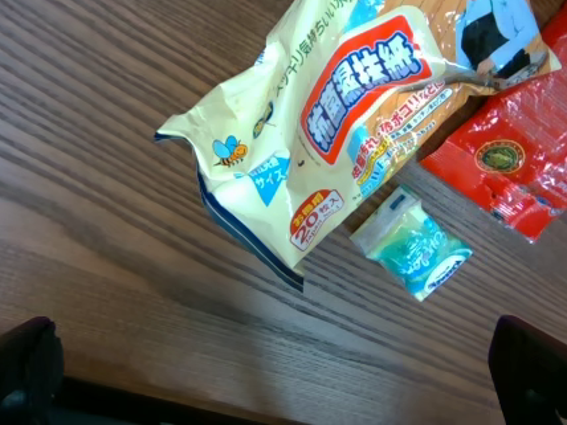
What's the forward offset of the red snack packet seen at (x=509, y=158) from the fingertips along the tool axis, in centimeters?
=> 18.1
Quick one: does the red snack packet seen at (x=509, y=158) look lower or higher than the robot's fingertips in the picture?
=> Higher.
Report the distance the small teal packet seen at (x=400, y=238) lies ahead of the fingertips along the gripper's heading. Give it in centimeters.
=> 15.9
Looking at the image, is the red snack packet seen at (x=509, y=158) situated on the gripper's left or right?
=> right
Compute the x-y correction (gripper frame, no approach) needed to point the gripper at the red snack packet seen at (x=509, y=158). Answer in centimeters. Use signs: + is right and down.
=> [14.7, 3.0]
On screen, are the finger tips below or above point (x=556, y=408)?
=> Above.
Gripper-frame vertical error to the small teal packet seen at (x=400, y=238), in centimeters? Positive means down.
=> 7.6
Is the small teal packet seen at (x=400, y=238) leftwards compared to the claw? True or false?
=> False.
